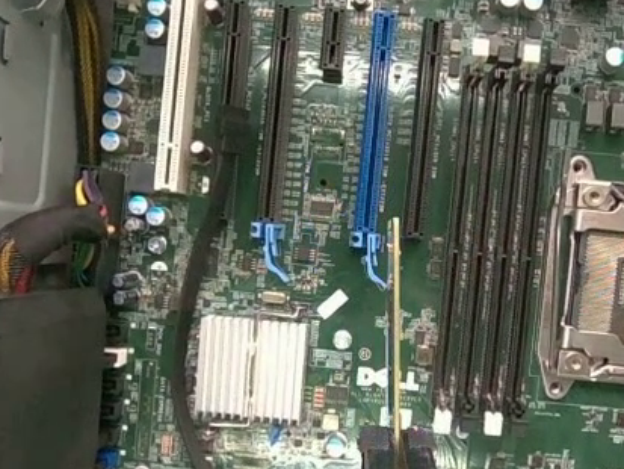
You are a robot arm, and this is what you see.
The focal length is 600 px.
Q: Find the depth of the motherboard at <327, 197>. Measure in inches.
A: approximately 10.0 inches
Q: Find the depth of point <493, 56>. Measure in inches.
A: approximately 9.7 inches
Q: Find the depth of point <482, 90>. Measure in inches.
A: approximately 9.7 inches
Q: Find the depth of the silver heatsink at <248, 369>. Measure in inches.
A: approximately 9.8 inches
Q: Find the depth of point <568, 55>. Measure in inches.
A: approximately 9.7 inches
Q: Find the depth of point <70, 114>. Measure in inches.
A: approximately 10.0 inches
